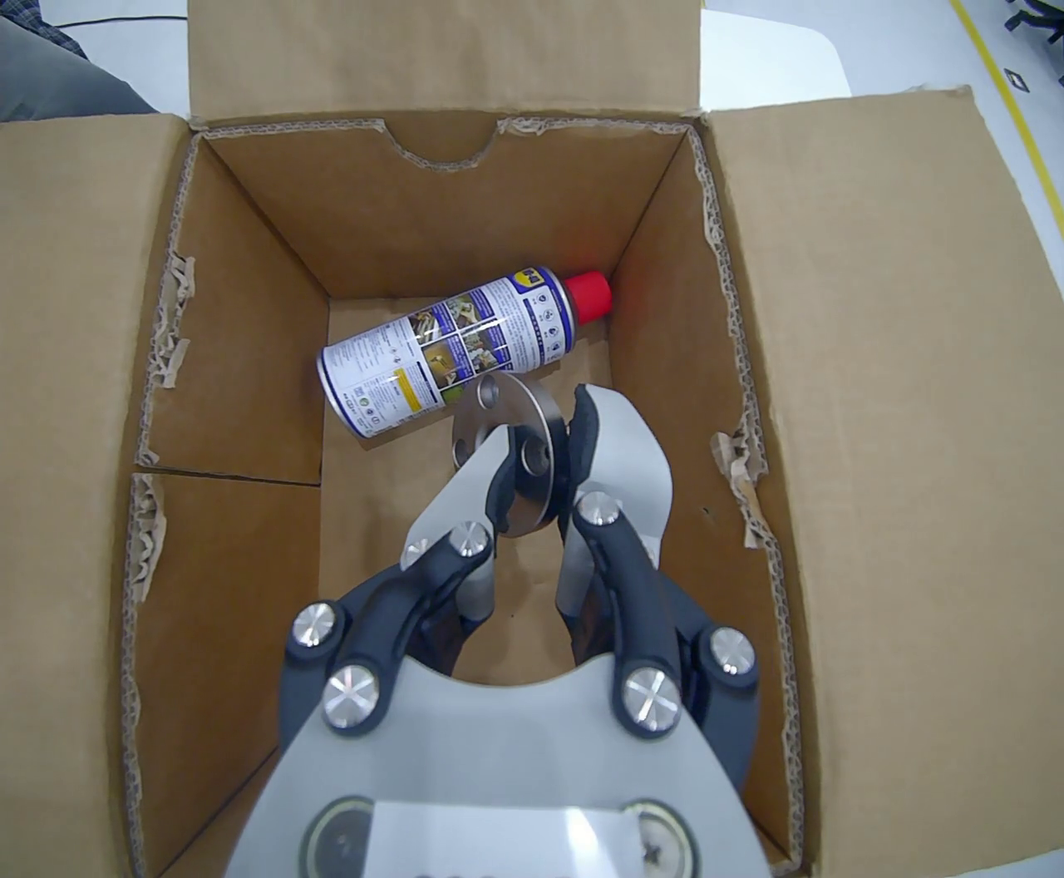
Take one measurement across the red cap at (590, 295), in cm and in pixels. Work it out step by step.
Actual size: about 3.2 cm
Endpoints: (583, 274), (598, 318)
Apparent size = sqrt((598 - 583)^2 + (318 - 274)^2) = 46 px
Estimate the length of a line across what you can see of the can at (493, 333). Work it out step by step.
Actual size: about 19.5 cm
Endpoints: (328, 400), (608, 288)
Apparent size = sqrt((608 - 328)^2 + (400 - 288)^2) = 302 px
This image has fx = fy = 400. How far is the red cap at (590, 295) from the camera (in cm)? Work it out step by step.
Distance = focal length * actual size / apparent size = 400 * 3.2 / 46 = 27.8 cm
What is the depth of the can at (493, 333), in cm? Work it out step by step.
Distance = focal length * actual size / apparent size = 400 * 19.5 / 302 = 25.8 cm
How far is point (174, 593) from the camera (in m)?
0.150
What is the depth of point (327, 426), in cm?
29.5
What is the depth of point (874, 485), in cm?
13.0
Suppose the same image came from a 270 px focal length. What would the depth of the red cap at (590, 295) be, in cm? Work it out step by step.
Distance = focal length * actual size / apparent size = 270 * 3.2 / 46 = 18.8 cm
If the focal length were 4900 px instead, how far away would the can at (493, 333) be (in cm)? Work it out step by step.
Distance = focal length * actual size / apparent size = 4900 * 19.5 / 302 = 316.4 cm
